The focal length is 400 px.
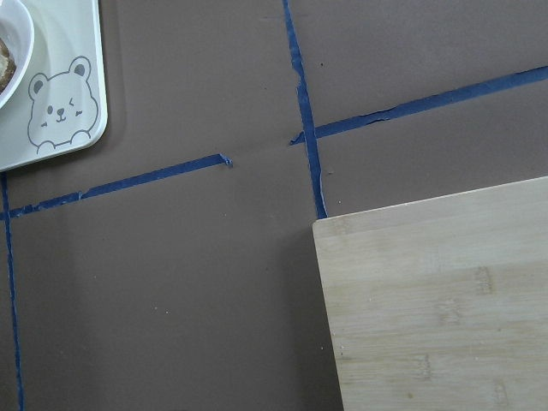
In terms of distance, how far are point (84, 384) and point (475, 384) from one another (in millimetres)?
385

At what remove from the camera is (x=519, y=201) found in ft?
0.90

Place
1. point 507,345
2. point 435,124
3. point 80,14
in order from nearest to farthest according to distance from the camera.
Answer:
point 507,345, point 435,124, point 80,14

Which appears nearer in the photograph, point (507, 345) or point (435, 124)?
point (507, 345)

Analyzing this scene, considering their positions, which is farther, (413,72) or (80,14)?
(80,14)

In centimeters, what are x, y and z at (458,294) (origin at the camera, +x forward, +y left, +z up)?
(28.2, -13.1, -6.4)

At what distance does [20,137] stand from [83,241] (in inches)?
6.43

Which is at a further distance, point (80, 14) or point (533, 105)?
point (80, 14)

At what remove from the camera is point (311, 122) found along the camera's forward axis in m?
0.35

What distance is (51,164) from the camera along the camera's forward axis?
467 mm

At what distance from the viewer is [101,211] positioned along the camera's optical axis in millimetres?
434

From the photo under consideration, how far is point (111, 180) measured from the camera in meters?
0.43

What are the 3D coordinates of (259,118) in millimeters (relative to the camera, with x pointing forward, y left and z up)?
(367, 14, 80)

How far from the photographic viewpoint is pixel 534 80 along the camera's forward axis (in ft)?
0.94

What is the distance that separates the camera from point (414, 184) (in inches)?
12.31

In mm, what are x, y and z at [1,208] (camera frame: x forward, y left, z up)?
(495, 343, -5)

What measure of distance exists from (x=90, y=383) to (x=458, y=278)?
386mm

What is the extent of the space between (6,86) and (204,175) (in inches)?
11.82

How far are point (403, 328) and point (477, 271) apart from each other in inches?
2.64

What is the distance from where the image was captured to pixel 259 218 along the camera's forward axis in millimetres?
362

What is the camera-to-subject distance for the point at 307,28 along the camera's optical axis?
35.5cm

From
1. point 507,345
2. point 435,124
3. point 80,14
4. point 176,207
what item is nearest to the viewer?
point 507,345

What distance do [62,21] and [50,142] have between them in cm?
14.5
